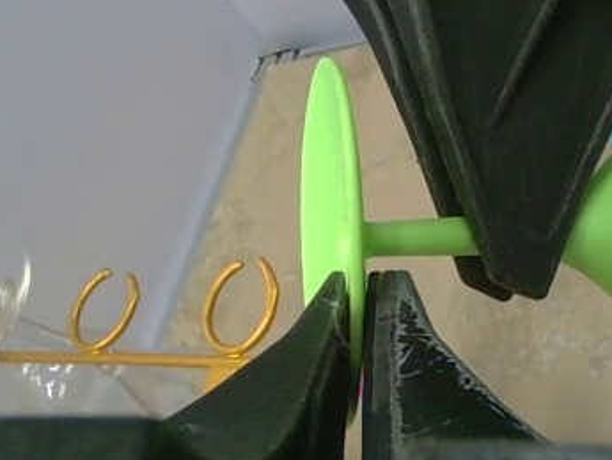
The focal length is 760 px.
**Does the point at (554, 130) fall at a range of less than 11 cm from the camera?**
No

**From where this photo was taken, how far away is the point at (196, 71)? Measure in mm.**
Around 908 mm

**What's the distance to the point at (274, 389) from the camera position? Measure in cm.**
Around 9.3 cm

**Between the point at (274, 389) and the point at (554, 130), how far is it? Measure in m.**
Around 0.093 m

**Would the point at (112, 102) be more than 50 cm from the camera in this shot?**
Yes

